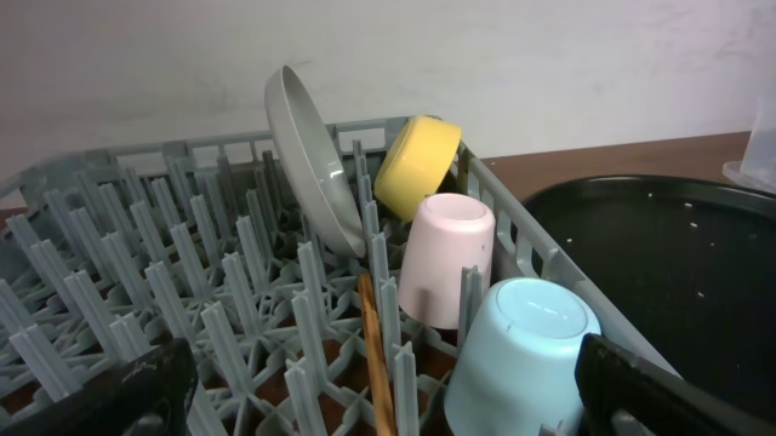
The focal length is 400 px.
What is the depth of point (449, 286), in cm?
28.3
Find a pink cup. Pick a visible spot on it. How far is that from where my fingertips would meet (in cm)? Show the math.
Where the fingertips would meet: pixel (384, 358), depth ≈ 9.5 cm
Pink cup: pixel (454, 224), depth ≈ 27.0 cm
Ahead = object depth − fingertip depth = 27.0 − 9.5 = 17.5 cm
Right of the fingertips ≈ 4.5 cm
Down from the fingertips ≈ -3.0 cm
Straight-line distance = √(ahead² + right² + down²) = √(17.5² + 4.5² + (-3.0)²) = 18.3 cm
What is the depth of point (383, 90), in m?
0.573
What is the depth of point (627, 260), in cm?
38.4
